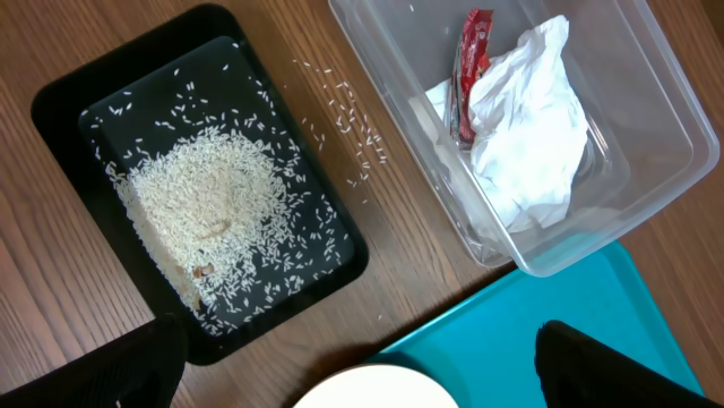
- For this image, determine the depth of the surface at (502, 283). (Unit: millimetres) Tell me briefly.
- The surface at (502, 283) has a depth from the camera of 369 mm.
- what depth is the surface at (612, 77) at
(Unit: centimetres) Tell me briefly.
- Measured from the camera, the surface at (612, 77) is 33.4 cm away.
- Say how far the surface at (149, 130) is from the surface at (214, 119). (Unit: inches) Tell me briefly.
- As the crow flies, the surface at (149, 130) to the surface at (214, 119) is 2.3 in.
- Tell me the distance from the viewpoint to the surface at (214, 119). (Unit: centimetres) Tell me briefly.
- The z-distance from the camera to the surface at (214, 119) is 34.5 cm.
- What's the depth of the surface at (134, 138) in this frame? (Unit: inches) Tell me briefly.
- From the lens, the surface at (134, 138) is about 13.3 in away.
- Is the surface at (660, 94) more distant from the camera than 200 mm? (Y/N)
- Y.
